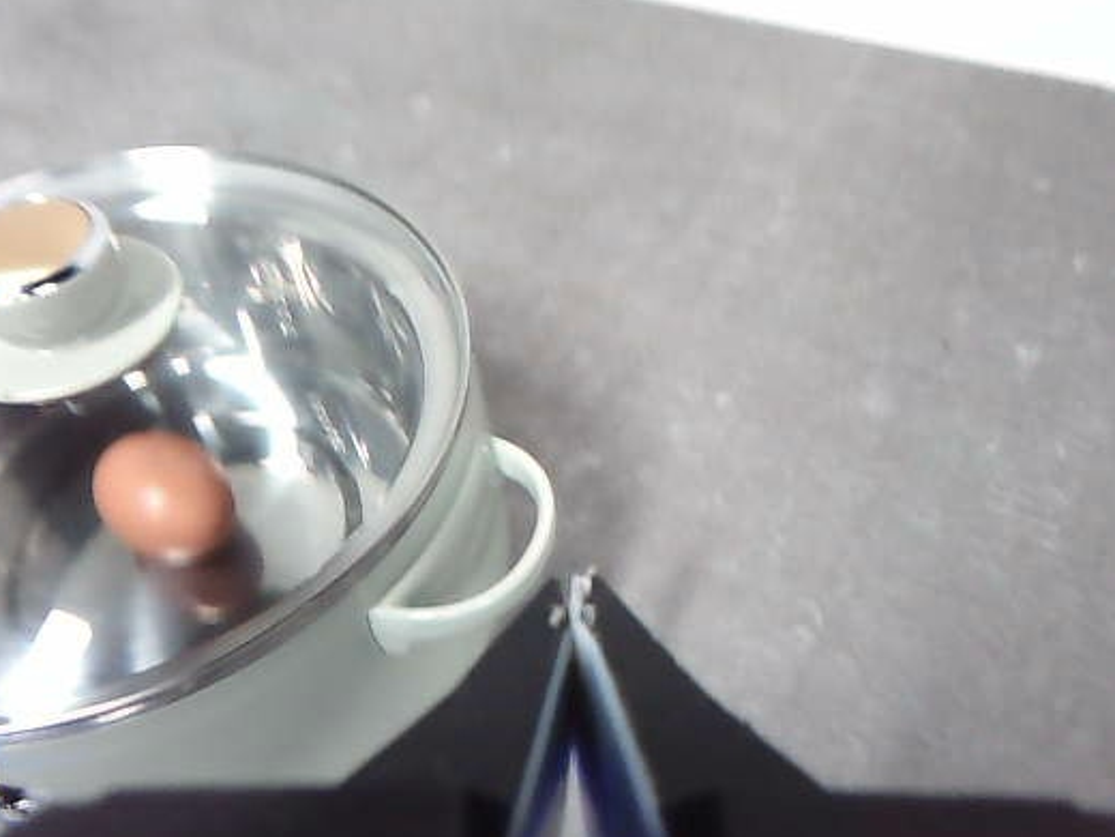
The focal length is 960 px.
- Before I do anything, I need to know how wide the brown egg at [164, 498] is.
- About 5.3 cm
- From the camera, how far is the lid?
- About 39.7 cm
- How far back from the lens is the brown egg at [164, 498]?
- About 34.7 cm
